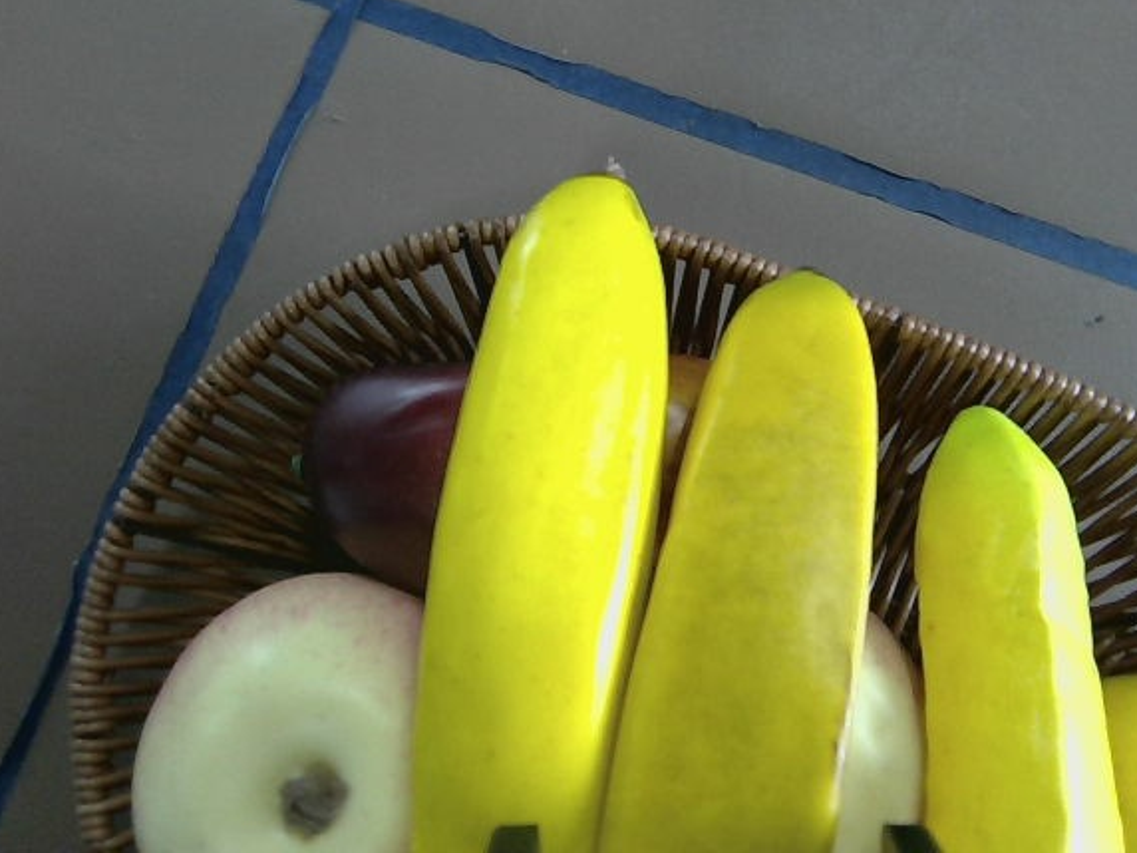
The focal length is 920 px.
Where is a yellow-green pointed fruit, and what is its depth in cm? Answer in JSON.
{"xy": [752, 635], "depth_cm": 15.5}
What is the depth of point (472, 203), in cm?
27.6
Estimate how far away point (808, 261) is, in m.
0.266
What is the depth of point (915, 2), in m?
0.273
